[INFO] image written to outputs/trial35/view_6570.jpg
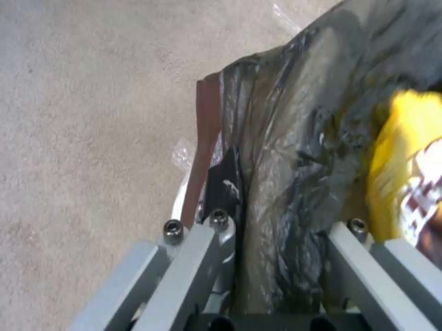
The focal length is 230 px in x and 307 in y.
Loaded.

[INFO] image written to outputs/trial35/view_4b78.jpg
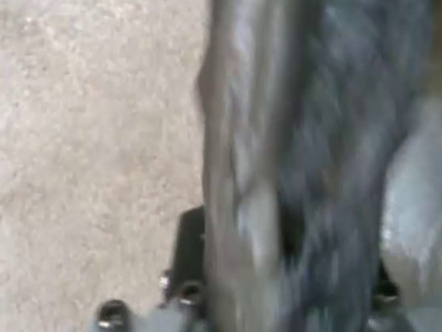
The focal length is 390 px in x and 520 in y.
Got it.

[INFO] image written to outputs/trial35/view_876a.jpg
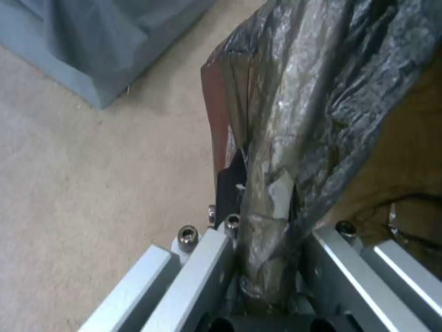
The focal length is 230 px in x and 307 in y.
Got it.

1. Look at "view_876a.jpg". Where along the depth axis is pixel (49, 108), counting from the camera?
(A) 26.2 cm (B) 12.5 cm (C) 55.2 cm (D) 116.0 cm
C
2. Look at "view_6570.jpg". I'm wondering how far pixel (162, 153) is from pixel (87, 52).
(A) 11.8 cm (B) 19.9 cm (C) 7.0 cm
B
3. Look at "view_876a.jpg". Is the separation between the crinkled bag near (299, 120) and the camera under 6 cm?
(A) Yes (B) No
B
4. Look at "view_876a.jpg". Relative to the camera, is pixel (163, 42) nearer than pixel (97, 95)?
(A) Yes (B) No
B
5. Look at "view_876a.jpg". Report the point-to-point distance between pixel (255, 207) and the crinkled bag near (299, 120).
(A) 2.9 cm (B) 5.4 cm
A
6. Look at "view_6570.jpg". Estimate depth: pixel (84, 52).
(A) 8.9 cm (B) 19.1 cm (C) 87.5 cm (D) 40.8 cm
D
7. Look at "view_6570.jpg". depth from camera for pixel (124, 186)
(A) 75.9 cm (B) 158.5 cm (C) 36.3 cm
C
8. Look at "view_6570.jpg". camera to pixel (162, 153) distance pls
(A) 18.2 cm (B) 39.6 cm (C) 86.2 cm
B
